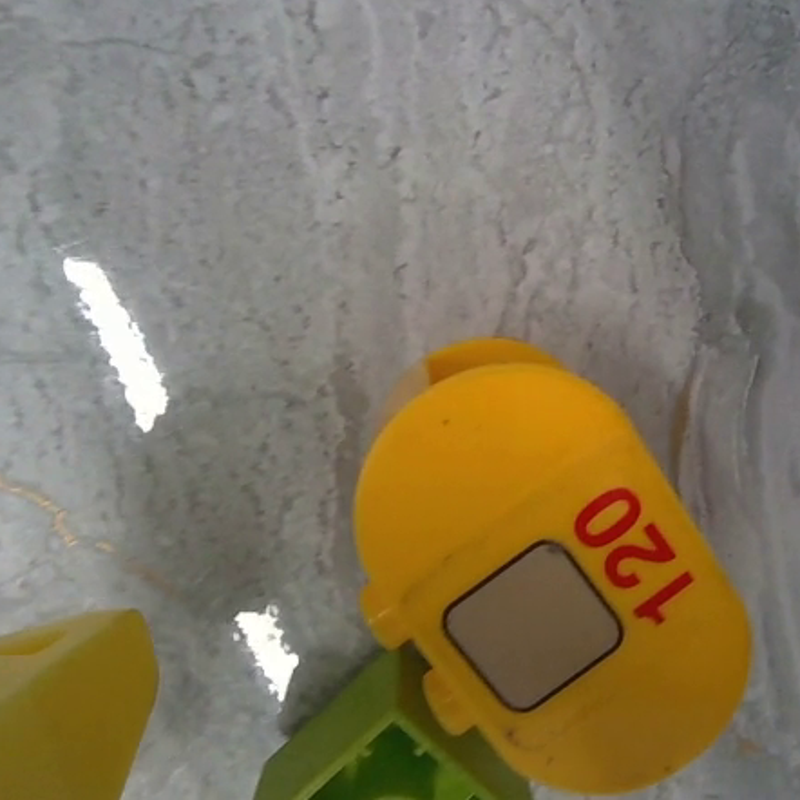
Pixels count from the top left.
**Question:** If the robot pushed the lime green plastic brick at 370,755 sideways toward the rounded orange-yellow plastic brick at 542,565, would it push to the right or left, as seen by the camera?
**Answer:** Right

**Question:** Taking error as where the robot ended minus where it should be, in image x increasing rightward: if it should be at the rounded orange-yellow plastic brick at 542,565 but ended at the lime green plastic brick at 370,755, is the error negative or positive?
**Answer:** Negative

